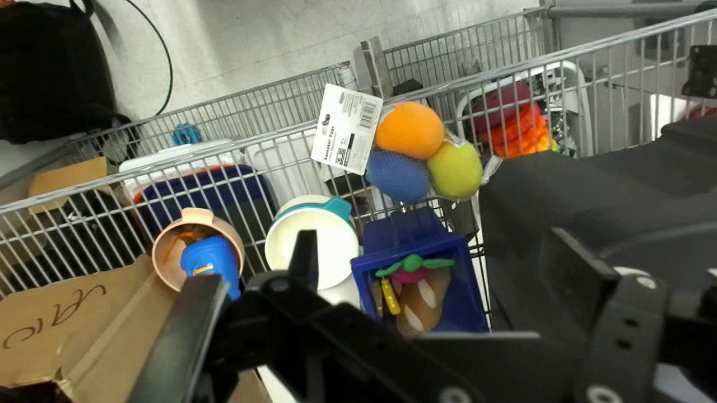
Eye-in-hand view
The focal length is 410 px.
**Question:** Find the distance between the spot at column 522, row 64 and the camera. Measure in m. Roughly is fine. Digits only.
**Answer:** 0.53

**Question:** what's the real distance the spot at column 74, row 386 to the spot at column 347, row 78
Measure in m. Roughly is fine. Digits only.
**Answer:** 0.84

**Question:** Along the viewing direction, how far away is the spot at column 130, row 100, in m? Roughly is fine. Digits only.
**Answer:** 1.20

